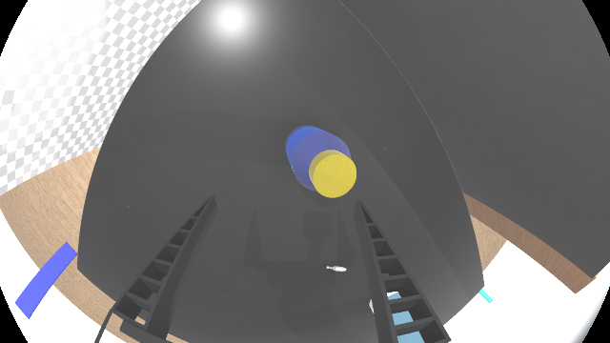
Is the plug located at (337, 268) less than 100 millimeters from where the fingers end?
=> no
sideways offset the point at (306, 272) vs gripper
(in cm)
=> The side offset from the fingertips to the point at (306, 272) works out to 1.5 centimeters to the right.
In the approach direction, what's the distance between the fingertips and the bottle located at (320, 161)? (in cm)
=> To be level with the bottle located at (320, 161), the gripper must still advance 1.5 centimeters.
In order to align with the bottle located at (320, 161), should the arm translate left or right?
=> The lateral correction needed for the bottle located at (320, 161) is to the right.
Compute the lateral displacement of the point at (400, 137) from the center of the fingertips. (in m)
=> For the fingers to line up with the point at (400, 137), the hand should shift 0.136 meters to the right.
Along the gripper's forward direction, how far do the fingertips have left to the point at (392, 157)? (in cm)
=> Counting only the direction the gripper points, the point at (392, 157) is ahead of the jaw tips by 12.8 centimeters.
